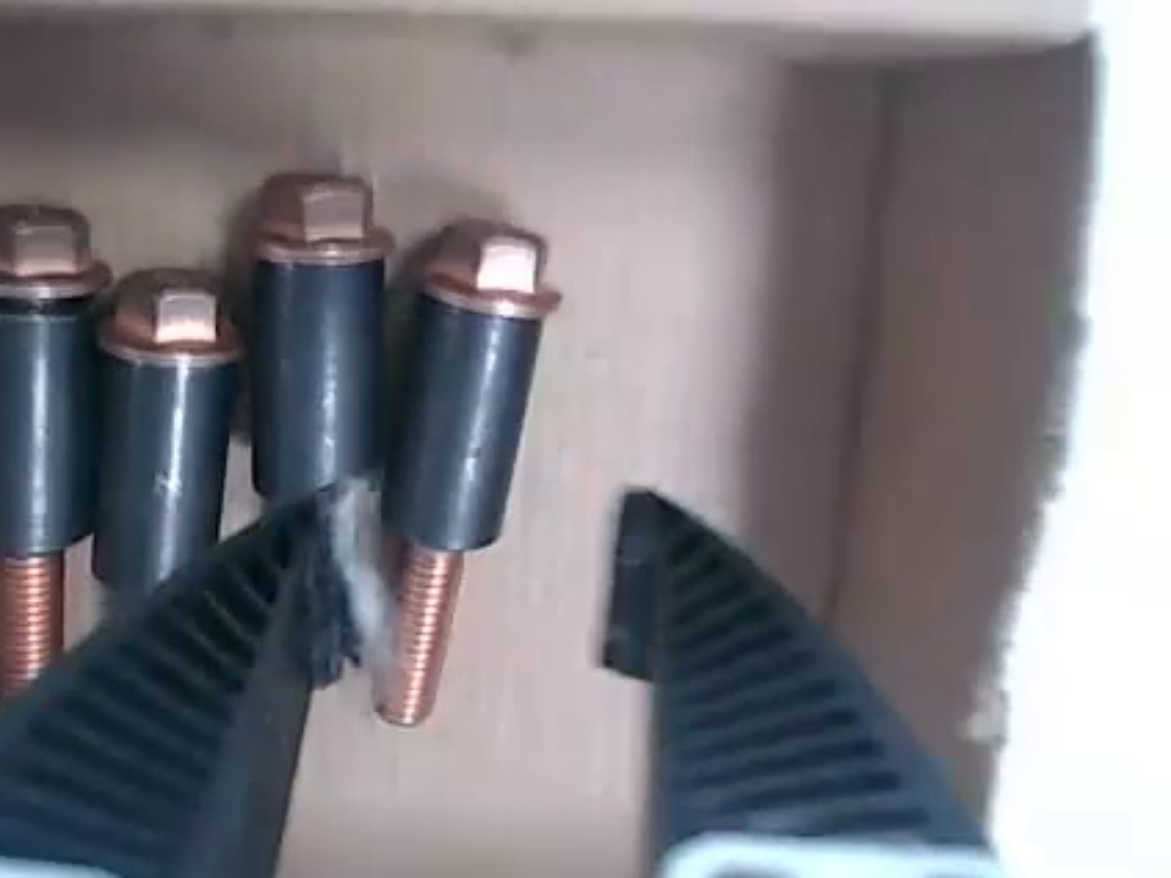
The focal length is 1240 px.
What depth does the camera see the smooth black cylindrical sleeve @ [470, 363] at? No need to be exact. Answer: 170 mm
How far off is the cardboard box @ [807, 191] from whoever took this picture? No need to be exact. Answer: 185 mm
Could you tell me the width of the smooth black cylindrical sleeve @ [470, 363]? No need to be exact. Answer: 17 mm
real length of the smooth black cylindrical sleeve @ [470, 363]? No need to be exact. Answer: 34 mm
